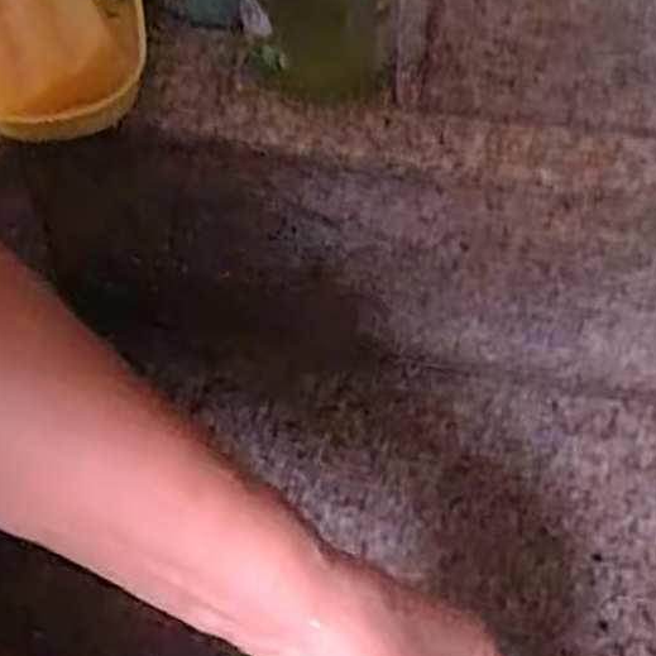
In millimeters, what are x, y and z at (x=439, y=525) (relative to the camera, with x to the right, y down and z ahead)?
(70, 122, 644)

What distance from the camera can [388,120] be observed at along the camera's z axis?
1.697 ft

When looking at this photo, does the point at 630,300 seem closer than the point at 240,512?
No

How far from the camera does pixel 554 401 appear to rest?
68.7 cm

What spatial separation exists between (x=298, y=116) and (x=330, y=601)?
25.2 cm

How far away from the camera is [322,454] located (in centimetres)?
66.8

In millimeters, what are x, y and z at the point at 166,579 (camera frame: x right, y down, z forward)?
(-60, 92, 381)

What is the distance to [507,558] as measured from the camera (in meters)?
0.631

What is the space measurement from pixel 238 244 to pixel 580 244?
207 mm

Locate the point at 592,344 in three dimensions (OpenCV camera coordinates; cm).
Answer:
(16.7, 1.0, 63.9)

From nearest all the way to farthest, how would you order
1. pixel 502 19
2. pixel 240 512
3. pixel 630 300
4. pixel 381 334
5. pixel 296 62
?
pixel 240 512 → pixel 502 19 → pixel 296 62 → pixel 630 300 → pixel 381 334

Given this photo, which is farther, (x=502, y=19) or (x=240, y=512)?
(x=502, y=19)

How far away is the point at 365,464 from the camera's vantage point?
0.666 metres

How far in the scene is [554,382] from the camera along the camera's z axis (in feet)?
2.227

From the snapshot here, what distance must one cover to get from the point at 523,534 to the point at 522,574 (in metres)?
0.025

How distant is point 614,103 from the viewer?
0.503m

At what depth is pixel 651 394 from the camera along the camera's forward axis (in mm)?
674

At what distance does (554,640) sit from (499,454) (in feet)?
0.387

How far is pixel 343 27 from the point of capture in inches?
19.59

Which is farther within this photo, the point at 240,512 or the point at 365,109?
the point at 365,109

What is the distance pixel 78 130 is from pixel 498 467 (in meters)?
0.345

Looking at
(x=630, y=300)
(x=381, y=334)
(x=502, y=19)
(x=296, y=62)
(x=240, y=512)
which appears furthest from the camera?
(x=381, y=334)

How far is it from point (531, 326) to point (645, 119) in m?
0.167
